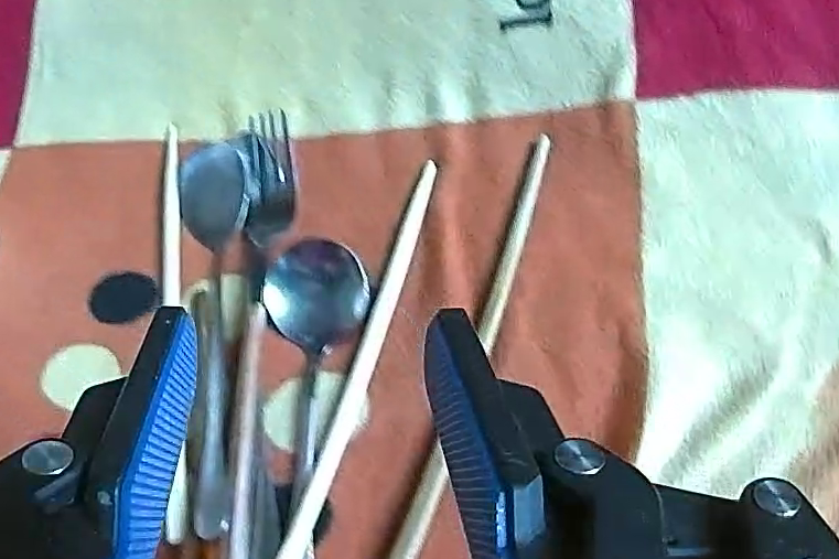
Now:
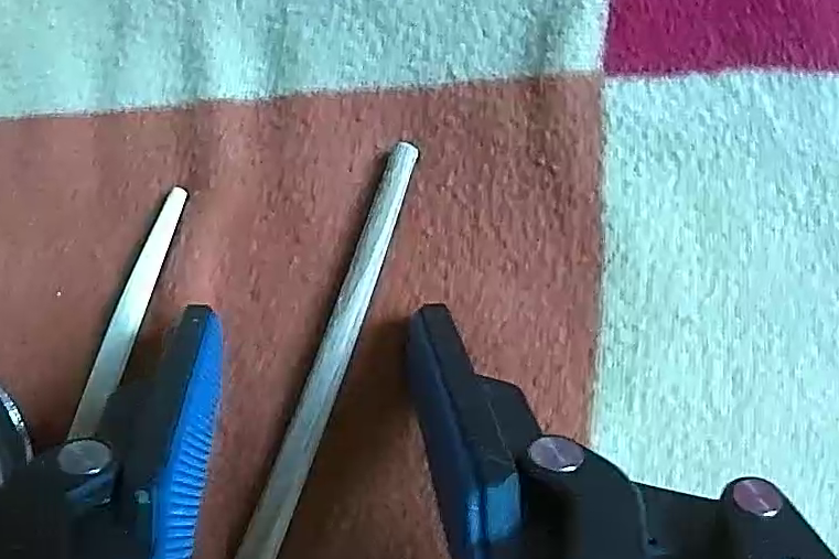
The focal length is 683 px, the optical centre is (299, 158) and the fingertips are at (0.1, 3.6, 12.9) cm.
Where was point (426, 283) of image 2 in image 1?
[558, 198]
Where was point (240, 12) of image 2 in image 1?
[456, 78]
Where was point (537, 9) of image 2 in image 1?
[602, 70]
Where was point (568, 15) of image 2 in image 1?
[617, 72]
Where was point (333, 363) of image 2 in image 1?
[519, 235]
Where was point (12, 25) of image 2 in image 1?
[315, 85]
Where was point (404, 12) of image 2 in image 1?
[538, 76]
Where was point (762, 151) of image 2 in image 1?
[718, 130]
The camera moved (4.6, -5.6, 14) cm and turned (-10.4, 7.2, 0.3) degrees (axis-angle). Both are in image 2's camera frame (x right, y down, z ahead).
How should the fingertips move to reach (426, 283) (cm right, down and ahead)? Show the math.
Same point in image 1: (558, 198)
Lens distortion: small
With the camera's turn undone = (558, 198) rotated by (10.4, -7.2, -0.3) degrees = (465, 73)
Shift in y = 73 − 283 = -210 px
Pixels from centre = 73 − 158 = -85 px
Depth = (focal length × move down − pixels from centre × move ahead) / shift = (683 × (-5.6) − (-85) × 14) / (-210) = (-3824.8 − (-1190)) / (-210) = -2634.8 / (-210) = 12.5 cm
Right of the camera = (x − centre x) × depth / focal length = (426 − 299) × 12.5 / 683 = 2.3 cm
Down from the camera = (y − centre y) × depth / focal length = (283 − 158) × 12.5 / 683 = 2.3 cm
Offset = (right, down, depth) − fingertips = (2.3, 2.3, 12.5) − (0.1, 3.6, 12.9) = (2.2, -1.3, -0.4) cm
Between the fingers? maybe
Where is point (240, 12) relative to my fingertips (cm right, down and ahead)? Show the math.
Same point in image 1: (456, 78)
Lens distortion: small
With the camera's turn undone = (456, 78) rotated by (10.4, -7.2, -0.3) degrees = (371, -50)
Shift in x = 371 − 240 = 131 px
Pixels from centre = 371 − 299 = 72 px
Depth = (focal length × move right − pixels from centre × move ahead) / shift = (683 × 4.6 − 72 × 14) / 131 = (3141.8 − 1008) / 131 = 2133.8 / 131 = 16.3 cm
Right of the camera = (x − centre x) × depth / focal length = (240 − 299) × 16.3 / 683 = -1.4 cm
Down from the camera = (y − centre y) × depth / focal length = (12 − 158) × 16.3 / 683 = -3.5 cm
Offset = (right, down, depth) − fingertips = (-1.4, -3.5, 16.3) − (0.1, 3.6, 12.9) = (-1.5, -7.1, 3.4) cm
Between the fingers? no
